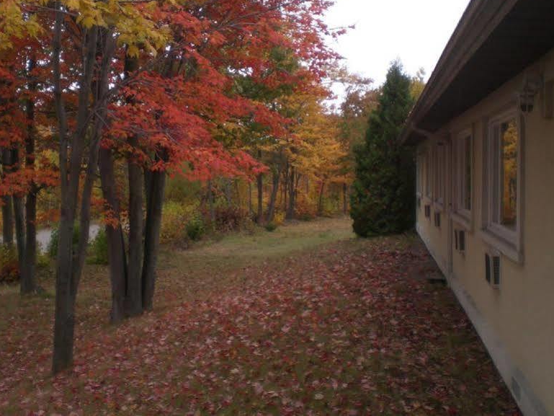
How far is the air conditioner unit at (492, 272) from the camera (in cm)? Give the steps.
Opposite edges: (494, 255), (494, 287)
True size ≈ 30.8 cm
Size in the image = 287 - 255 = 32 px
Focal length ≈ 610 px
Distance = focal length · true size / size in the image = 610 · 30.8 / 32 = 587.1 cm
